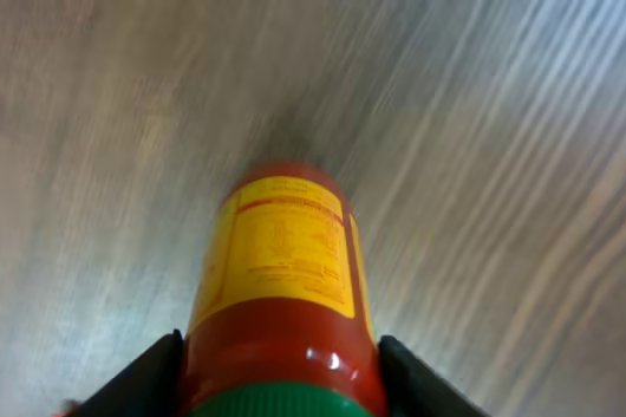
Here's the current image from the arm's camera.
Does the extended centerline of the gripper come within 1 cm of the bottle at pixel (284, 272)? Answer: no
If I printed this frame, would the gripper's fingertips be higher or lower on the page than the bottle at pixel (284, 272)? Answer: lower
